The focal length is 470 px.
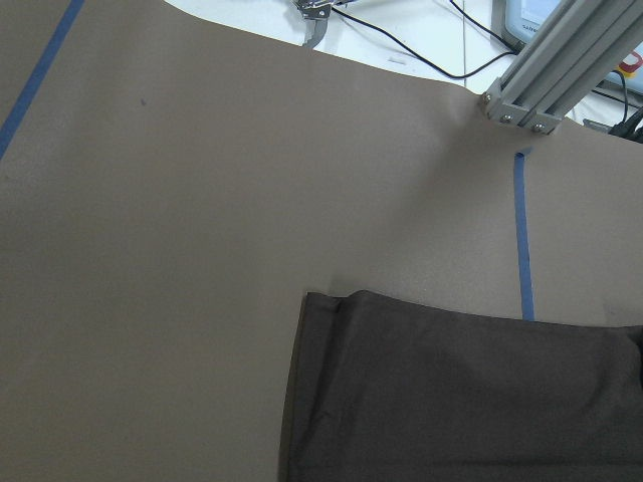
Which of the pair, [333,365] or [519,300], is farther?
[519,300]

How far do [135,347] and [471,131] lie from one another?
33.2 cm

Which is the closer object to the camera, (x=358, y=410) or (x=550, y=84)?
(x=358, y=410)

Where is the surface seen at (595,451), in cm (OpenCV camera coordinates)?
(19.1, 14.5, 32.5)

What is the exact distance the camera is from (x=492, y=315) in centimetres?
35.3

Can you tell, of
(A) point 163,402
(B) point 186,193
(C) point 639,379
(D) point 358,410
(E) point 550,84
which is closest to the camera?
(A) point 163,402

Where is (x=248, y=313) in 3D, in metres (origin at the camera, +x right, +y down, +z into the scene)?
(-0.049, 0.047, 0.311)

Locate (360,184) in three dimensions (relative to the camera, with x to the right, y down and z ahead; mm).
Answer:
(31, -48, 374)

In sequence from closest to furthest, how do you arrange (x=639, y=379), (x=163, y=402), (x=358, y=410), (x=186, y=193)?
1. (x=163, y=402)
2. (x=358, y=410)
3. (x=186, y=193)
4. (x=639, y=379)

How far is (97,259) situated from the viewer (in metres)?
0.30

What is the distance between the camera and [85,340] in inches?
11.06

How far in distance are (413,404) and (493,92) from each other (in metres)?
0.28

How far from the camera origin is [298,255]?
0.34m

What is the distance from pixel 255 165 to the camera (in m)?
0.36

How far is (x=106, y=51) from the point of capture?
1.218ft

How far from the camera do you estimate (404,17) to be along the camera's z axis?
631 millimetres

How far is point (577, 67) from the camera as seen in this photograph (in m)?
0.37

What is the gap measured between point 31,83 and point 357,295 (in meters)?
0.29

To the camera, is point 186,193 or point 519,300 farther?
point 519,300

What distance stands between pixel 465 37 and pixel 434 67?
8.6 cm

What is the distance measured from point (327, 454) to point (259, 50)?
0.33 meters

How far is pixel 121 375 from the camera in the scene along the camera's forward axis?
0.28 m

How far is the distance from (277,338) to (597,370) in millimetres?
244
